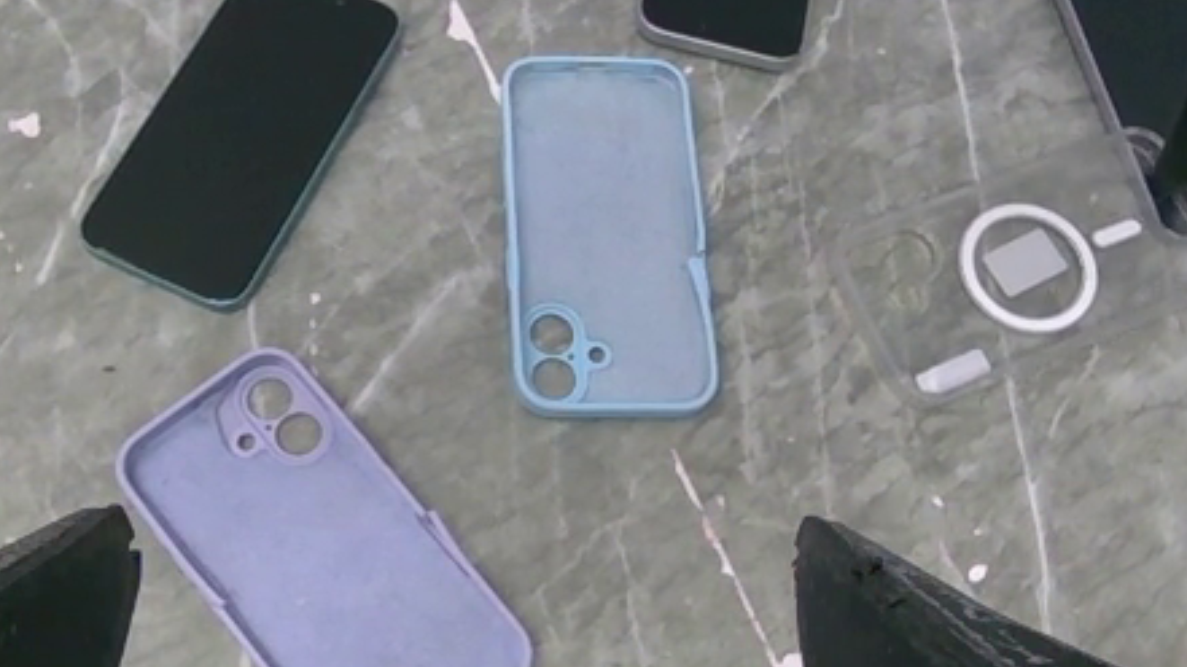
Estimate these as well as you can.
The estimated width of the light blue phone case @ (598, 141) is 76 mm.
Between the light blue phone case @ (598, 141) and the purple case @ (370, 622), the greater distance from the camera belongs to the light blue phone case.
